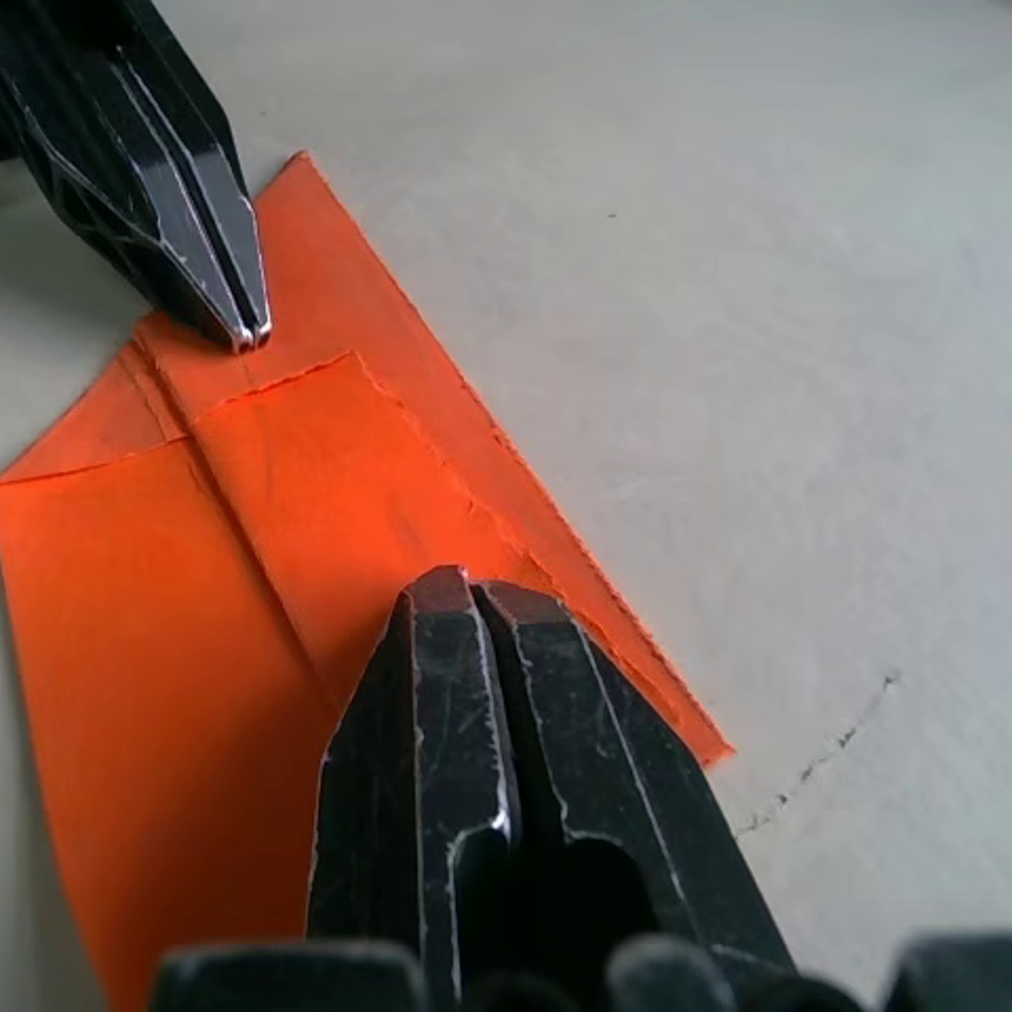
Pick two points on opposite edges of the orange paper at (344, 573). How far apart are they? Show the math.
True span ≈ 7.6 cm
Edge pixels: (42, 789), (515, 451)
Span in pixels = √((515 − 42)² + (789 − 451)²) = 581 px
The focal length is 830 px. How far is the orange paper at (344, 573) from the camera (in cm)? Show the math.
Depth = focal length × true span ÷ span in pixels = 830 × 7.6 ÷ 581 = 10.9 cm
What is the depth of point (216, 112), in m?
0.137
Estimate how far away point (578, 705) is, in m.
0.069
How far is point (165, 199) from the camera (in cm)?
13.0
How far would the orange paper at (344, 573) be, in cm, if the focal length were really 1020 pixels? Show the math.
Depth = focal length × true span ÷ span in pixels = 1020 × 7.6 ÷ 581 = 13.3 cm
